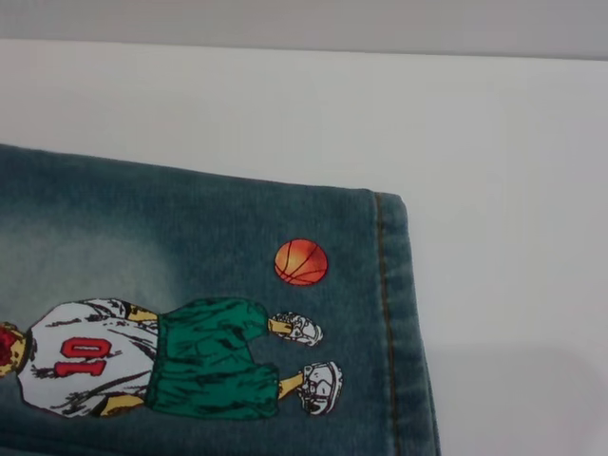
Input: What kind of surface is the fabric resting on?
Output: It is resting on a plain, smooth white surface.
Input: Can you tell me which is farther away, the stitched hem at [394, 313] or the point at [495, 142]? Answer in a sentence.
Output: The point at [495, 142] lies farther out.
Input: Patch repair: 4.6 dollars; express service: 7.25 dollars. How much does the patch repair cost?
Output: 4.6 dollars
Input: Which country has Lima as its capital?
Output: Lima is the capital of Peru.
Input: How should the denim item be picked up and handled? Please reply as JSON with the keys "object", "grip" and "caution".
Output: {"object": "denim item", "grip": "pinch the thick stitched edge and lift gently", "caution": "avoid scraping or creasing the printed picture"}
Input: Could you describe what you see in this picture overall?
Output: A piece of dark blue-green denim lies on a plain white surface, with a stitched edge on its right side. Printed on it is a sports player in a white jersey with a red number 10 and green shorts, with an orange basketball nearby.
